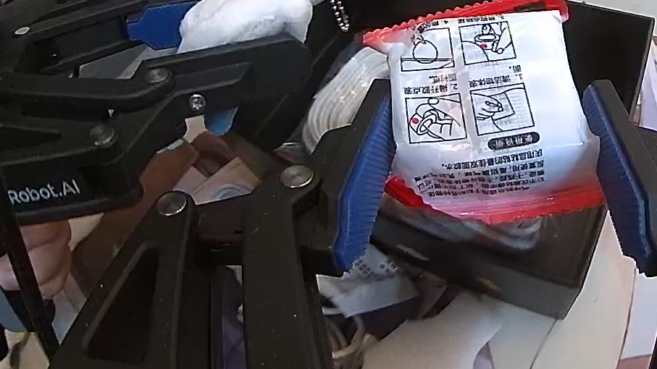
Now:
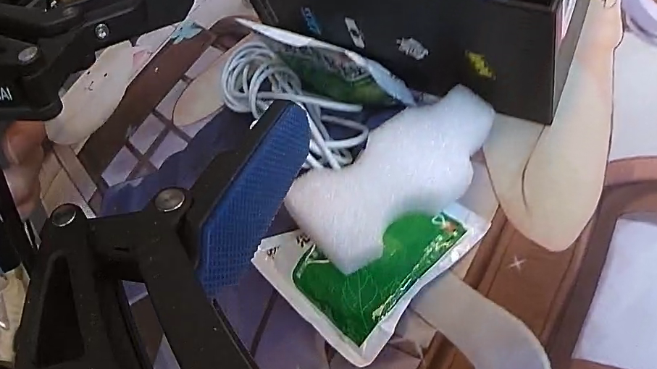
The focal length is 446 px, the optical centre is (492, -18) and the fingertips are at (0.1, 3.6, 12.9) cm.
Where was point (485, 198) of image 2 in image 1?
out of view
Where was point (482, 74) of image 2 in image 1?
[488, 287]
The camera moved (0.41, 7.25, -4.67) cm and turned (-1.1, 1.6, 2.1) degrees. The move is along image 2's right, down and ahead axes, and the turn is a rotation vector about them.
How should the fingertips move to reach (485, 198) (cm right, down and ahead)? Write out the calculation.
Same point in image 1: out of view, so can't triangulate
Depth ~ 17.1 cm
Right of the camera ~ -0.3 cm
Down from the camera ~ 9.0 cm
Offset = (right, down, depth) - fingertips = (-0.3, 9.0, 17.1) - (0.1, 3.6, 12.9) = (-0.4, 5.4, 4.2) cm
Would closing now pinch that exact spot? no
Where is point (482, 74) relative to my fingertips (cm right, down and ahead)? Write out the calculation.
Same point in image 1: (488, 287)
Lens distortion: too large to triangulate
Depth ~ 18.8 cm
Right of the camera = (x - centre x) * depth / focal length = (482 - 492) * 18.8 / 446 = -0.4 cm
Down from the camera = (y - centre y) * depth / focal length = (74 - (-18)) * 18.8 / 446 = 3.9 cm
Offset = (right, down, depth) - fingertips = (-0.4, 3.9, 18.8) - (0.1, 3.6, 12.9) = (-0.5, 0.3, 5.9) cm
Would closing now pinch that exact spot? no
